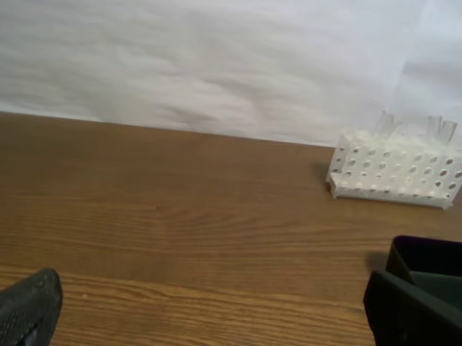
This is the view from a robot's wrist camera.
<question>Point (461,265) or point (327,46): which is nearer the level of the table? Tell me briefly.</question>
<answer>Point (461,265) is lower.</answer>
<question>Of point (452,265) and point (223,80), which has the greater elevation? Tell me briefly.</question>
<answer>Point (223,80) is higher.</answer>
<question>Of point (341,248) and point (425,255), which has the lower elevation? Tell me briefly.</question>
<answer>Point (341,248) is lower.</answer>
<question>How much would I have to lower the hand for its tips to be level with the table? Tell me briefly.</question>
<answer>I'd estimate 175 millimeters.</answer>
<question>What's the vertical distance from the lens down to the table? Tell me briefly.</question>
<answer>The camera is at 255 millimeters.</answer>
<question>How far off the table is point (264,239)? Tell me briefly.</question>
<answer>Its height is 0 millimeters.</answer>
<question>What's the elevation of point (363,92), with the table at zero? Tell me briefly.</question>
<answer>Its height is 116 millimeters.</answer>
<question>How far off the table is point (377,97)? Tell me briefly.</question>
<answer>It's 110 millimeters up.</answer>
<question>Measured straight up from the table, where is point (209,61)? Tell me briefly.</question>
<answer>Its height is 142 millimeters.</answer>
